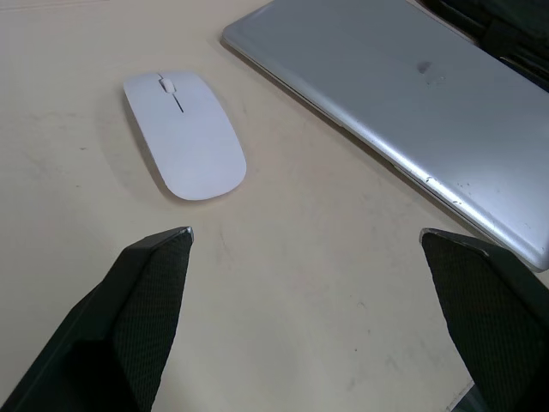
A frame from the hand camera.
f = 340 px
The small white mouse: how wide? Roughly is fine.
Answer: 6 cm.
